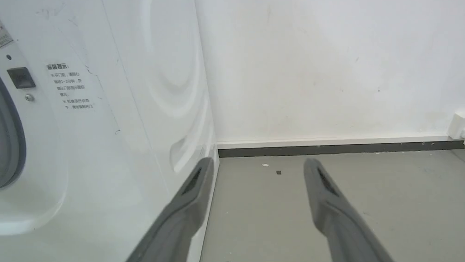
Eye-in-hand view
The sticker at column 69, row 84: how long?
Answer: approx. 4.7 centimeters
